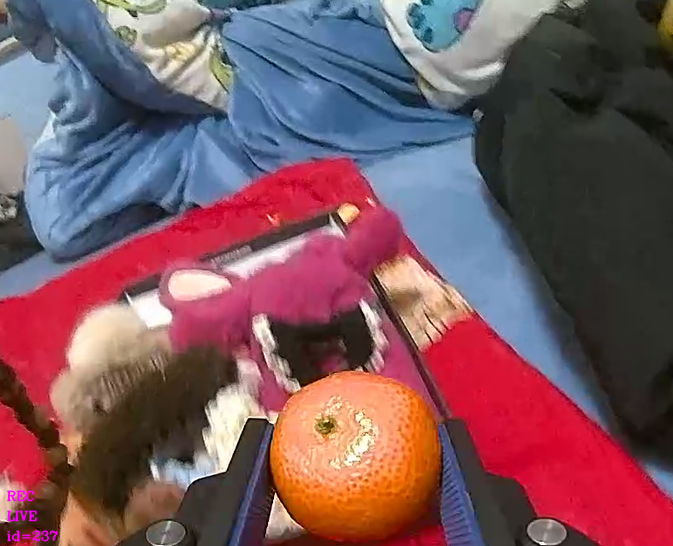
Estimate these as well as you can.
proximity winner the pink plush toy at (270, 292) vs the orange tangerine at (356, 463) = orange tangerine
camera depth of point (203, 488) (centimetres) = 9.2
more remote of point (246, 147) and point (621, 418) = point (246, 147)
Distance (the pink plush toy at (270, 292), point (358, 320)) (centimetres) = 6.4
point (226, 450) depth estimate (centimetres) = 20.4
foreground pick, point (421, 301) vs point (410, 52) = point (421, 301)
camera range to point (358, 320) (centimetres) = 26.7
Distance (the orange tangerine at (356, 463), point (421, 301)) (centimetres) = 28.0
